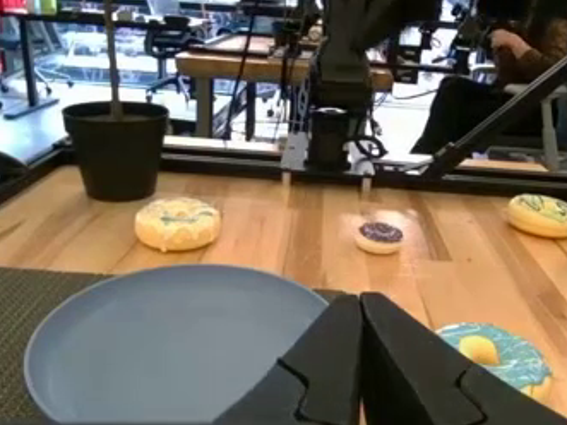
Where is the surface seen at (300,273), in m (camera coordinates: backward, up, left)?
(-0.507, -0.056, -0.016)

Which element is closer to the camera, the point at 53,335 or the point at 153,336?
the point at 53,335

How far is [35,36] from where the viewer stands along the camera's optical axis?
4388 mm

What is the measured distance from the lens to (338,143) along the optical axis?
73.1 centimetres

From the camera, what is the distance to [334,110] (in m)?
0.715

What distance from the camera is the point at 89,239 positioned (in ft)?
1.825

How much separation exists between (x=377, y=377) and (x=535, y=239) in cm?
59.5

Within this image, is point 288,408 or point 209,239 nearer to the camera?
point 288,408

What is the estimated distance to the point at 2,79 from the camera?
4.459 meters

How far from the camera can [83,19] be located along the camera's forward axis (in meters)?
4.032

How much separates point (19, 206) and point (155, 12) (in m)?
3.578

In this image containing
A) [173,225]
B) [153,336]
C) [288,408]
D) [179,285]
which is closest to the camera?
[288,408]

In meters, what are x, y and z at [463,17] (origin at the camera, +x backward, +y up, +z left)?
(-0.413, 0.146, -0.136)

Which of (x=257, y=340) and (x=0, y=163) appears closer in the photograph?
(x=257, y=340)

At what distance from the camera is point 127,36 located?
4087 mm

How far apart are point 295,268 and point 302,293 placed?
11.6 centimetres

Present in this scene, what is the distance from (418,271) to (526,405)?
1.548 feet

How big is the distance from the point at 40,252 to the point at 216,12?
11.935 ft

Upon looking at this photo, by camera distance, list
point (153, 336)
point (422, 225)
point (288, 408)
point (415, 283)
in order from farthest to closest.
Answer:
1. point (422, 225)
2. point (415, 283)
3. point (153, 336)
4. point (288, 408)

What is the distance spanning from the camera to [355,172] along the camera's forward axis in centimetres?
73.9

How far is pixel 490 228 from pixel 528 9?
1.058 feet

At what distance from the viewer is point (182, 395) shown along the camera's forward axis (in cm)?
33.8

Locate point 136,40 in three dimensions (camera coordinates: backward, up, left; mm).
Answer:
(-4108, 1248, 1063)
